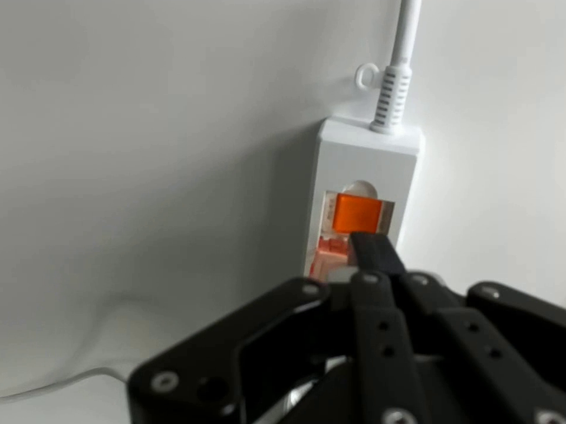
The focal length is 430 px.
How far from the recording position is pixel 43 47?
25.3 centimetres

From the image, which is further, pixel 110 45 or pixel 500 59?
pixel 110 45

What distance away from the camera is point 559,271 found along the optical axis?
23.9cm

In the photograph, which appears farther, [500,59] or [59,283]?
[59,283]

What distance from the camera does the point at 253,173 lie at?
0.257 metres

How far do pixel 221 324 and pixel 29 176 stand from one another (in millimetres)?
255

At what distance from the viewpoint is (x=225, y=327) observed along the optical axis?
0.339 ft

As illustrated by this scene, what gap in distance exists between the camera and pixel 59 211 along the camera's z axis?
306mm

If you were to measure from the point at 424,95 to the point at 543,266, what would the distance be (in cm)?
11.9

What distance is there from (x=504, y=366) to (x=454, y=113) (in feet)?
0.524

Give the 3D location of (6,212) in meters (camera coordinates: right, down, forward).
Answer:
(-0.200, 0.000, 0.318)

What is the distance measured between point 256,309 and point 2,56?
0.820ft

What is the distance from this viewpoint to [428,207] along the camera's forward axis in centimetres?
24.0

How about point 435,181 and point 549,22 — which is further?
point 435,181

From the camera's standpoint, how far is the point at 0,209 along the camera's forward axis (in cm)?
31.9

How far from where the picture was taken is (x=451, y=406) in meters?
0.082

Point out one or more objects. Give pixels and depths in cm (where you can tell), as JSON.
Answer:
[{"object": "thick white cable", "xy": [406, 33]}, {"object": "strip", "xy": [364, 159], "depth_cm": 19.6}]

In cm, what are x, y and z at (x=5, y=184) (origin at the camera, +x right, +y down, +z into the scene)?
(-19.3, -2.0, 30.7)
